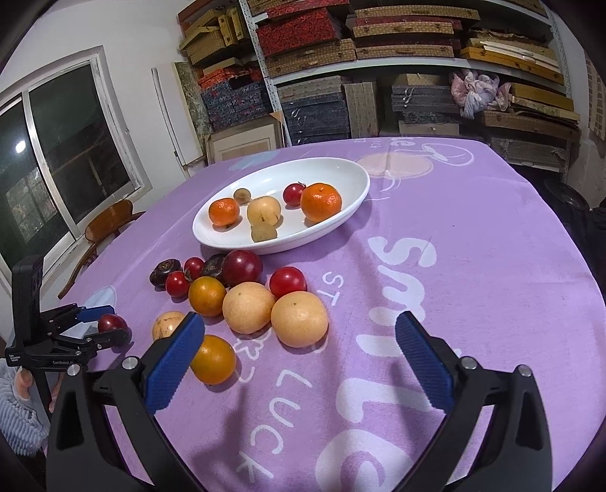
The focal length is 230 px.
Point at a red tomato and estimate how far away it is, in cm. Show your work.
Position in the image: (287, 279)
Endpoints: (269, 285), (304, 276)
Size in the image = sqrt((304 - 269)^2 + (285 - 276)^2) = 36 px
Actual size ≈ 3.1 cm
Distance = focal length * actual size / size in the image = 230 * 3.1 / 36 = 19.8 cm
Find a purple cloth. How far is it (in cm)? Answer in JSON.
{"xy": [451, 238], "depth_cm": 21.5}
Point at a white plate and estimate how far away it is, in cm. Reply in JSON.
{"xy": [348, 176], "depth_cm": 33.7}
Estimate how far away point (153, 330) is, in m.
0.17
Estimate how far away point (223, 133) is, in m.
1.41
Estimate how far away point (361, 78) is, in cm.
106.4
